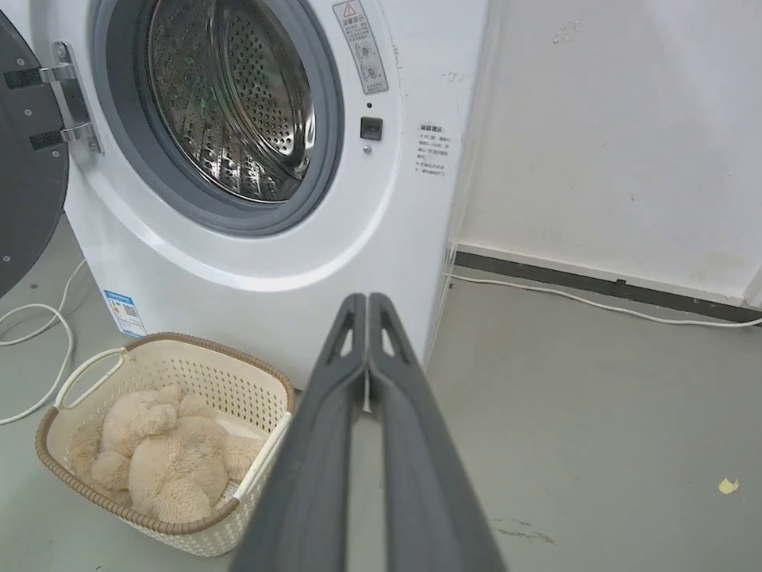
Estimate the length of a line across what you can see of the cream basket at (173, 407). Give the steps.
Real size ≈ 25.9 cm
Edge pixels: (122, 519), (205, 340)
Size in the image = sqrt((205 - 122)^2 + (519 - 340)^2) = 197 px
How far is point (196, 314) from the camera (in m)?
0.65
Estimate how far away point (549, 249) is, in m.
0.94
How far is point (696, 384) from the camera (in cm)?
73.7
